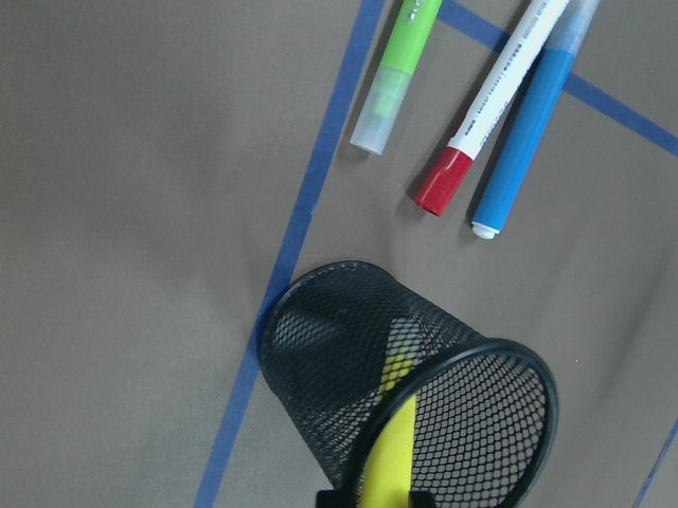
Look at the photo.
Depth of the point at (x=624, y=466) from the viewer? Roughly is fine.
around 40 cm
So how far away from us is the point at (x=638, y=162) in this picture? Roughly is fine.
around 30 cm
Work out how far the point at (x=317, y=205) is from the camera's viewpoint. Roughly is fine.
around 22 cm
